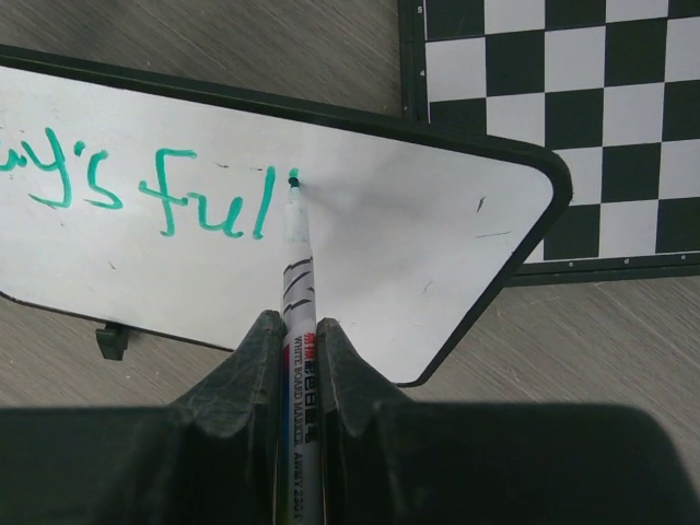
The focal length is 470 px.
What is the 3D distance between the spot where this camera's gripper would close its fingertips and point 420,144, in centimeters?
6.8

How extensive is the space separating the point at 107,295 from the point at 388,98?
222mm

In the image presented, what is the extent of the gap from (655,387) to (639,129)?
186 mm

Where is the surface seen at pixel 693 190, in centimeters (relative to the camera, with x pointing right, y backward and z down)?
(21.7, -31.7, -4.5)

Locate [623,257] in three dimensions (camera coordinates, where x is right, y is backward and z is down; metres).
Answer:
(0.178, -0.322, -0.003)

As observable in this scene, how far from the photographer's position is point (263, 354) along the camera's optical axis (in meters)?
0.105

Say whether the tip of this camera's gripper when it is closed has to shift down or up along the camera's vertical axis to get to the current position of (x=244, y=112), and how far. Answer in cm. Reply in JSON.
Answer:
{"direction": "up", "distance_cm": 6.8}

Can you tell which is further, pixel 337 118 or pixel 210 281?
pixel 210 281

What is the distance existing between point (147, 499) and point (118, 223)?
204mm

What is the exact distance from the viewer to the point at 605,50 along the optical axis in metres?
0.301

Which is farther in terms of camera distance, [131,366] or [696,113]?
[131,366]

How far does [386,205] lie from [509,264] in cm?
5.9

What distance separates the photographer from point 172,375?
348 mm

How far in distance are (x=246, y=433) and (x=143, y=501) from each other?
2.9 cm

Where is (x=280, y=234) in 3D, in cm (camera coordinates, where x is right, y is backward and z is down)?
(-3.0, -20.1, -1.2)

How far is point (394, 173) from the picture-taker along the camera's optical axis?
16.4cm

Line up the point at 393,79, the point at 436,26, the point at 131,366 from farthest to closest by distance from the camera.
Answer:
1. the point at 131,366
2. the point at 393,79
3. the point at 436,26

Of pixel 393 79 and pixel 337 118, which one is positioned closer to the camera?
pixel 337 118

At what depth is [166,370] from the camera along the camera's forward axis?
0.347 meters

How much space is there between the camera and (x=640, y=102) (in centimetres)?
30.6

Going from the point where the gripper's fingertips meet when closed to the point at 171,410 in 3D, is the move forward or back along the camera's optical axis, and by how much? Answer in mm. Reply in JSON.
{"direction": "back", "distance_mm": 109}

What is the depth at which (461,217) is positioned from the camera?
0.583 ft

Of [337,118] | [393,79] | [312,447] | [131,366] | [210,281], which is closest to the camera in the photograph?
[312,447]

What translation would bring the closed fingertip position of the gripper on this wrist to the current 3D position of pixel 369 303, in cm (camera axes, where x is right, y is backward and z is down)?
(2.5, -8.9, 0.1)

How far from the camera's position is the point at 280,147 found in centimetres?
16.1

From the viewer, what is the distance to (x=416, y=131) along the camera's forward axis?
0.489ft

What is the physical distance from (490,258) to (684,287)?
0.234 m
